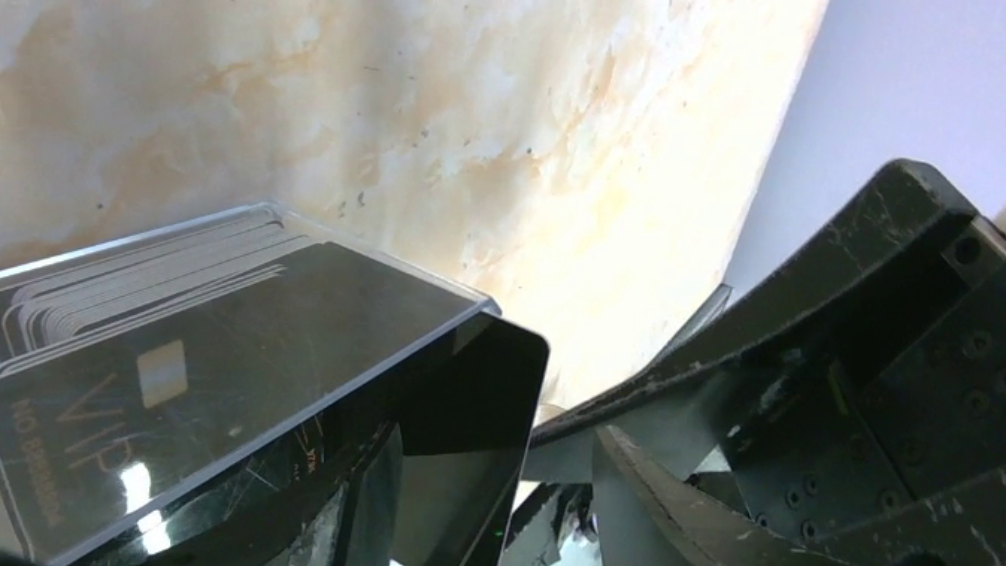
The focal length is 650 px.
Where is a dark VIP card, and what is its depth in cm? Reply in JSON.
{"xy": [114, 418], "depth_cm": 8.6}
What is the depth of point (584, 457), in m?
0.174
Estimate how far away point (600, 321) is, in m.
0.406
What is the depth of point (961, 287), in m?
0.137
